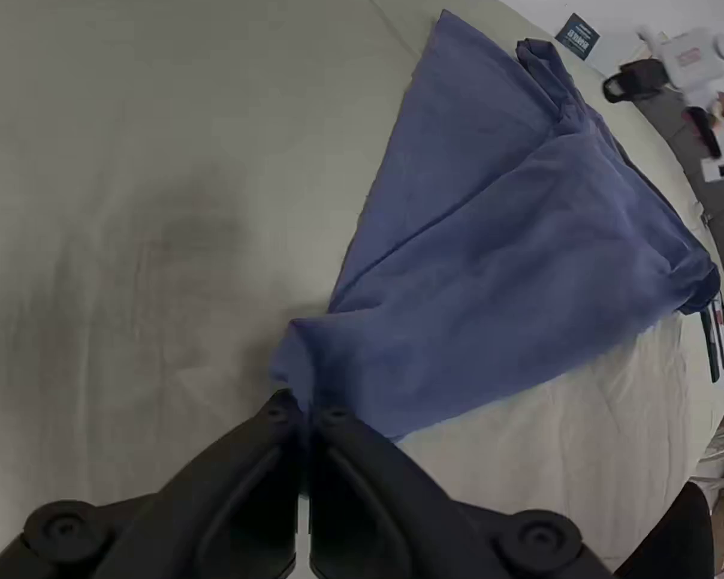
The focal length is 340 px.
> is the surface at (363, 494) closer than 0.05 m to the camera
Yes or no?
no
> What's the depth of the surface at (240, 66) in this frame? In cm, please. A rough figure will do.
about 16 cm
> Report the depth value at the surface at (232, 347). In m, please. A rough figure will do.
about 0.11 m
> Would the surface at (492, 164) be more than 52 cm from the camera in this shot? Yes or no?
no
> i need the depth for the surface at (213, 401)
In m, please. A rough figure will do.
about 0.10 m
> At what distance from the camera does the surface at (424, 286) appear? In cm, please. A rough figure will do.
about 16 cm
